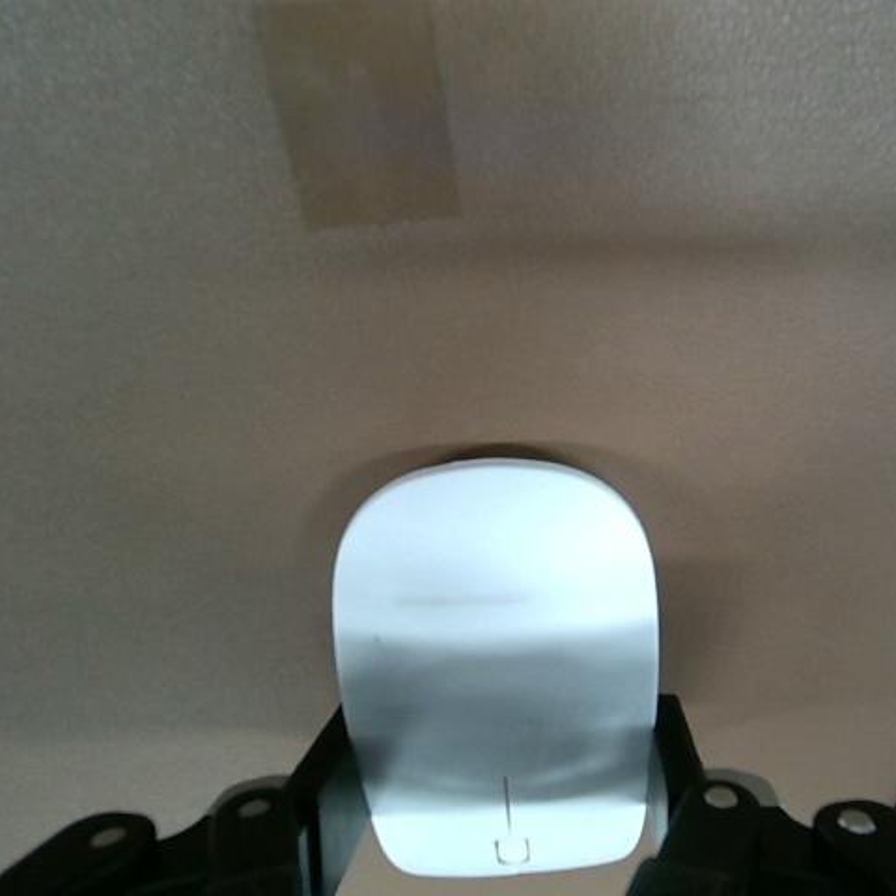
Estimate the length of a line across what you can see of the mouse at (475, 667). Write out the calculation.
Actual size: about 6.0 cm
Edges: (336, 667), (658, 667)
Size in the image = 658 - 336 = 322 px
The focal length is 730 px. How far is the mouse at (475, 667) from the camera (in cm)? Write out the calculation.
Depth = focal length * actual size / size in the image = 730 * 6.0 / 322 = 13.6 cm
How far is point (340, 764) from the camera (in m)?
0.133
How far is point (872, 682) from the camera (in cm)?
16.5
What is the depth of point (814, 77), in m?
0.105
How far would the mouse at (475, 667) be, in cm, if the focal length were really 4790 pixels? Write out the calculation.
Depth = focal length * actual size / size in the image = 4790 * 6.0 / 322 = 89.3 cm
